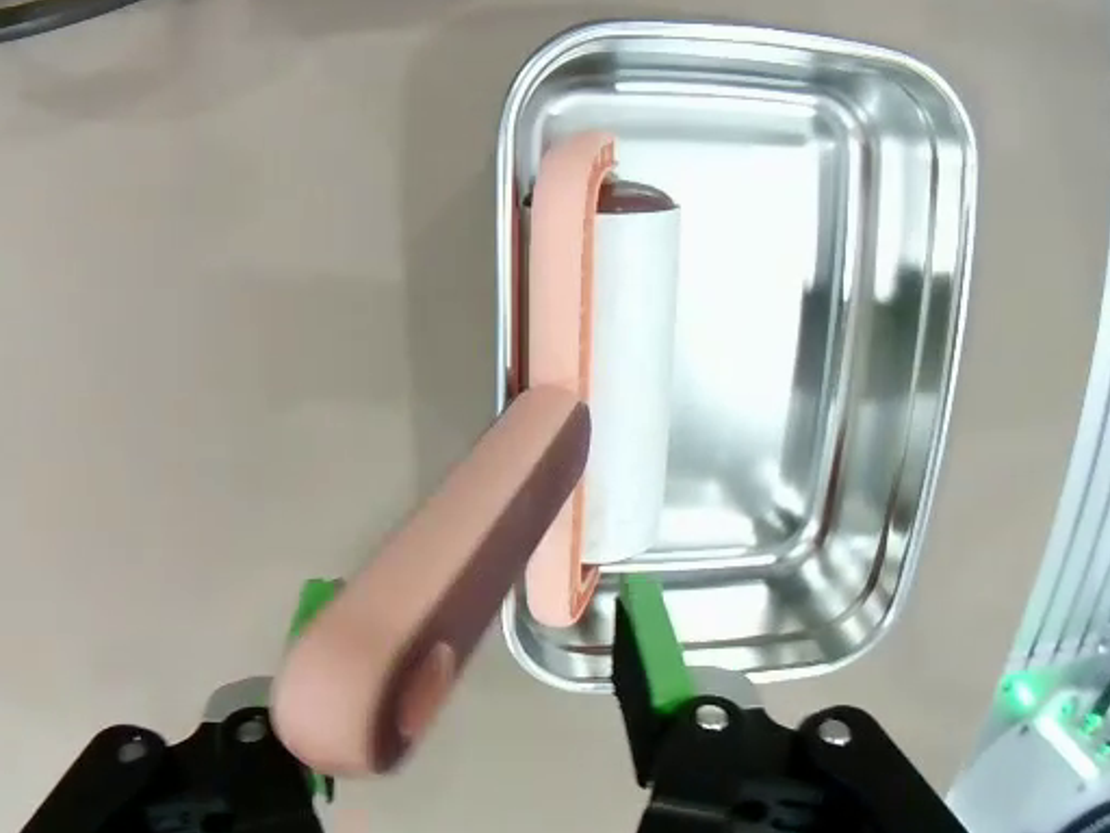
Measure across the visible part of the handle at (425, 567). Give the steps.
Real size ≈ 2.3 cm
Opposite edges: (388, 536), (490, 621)
Size in pixels = √((490 − 388)² + (621 − 536)²) = 133 px
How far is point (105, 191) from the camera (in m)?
0.228
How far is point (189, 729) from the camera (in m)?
0.303
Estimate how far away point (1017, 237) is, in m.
0.232
